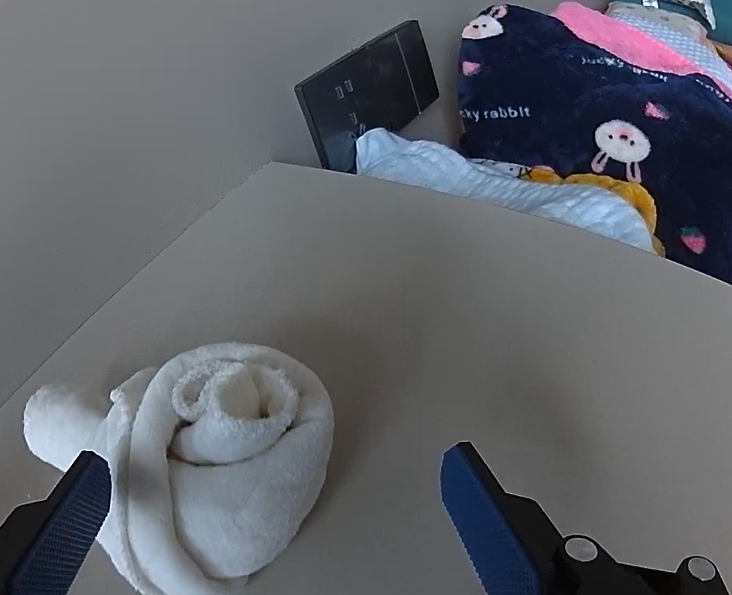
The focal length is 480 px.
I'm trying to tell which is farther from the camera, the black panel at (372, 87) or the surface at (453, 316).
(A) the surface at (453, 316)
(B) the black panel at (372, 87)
(B)

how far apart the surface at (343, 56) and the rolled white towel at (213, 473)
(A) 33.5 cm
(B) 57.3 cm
(A)

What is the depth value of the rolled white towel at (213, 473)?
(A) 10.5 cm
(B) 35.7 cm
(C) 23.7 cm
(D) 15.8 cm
(A)

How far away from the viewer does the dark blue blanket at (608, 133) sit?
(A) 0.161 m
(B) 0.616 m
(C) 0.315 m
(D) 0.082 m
(C)

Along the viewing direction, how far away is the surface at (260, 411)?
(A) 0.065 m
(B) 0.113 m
(B)

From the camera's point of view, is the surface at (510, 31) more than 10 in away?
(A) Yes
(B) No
(A)

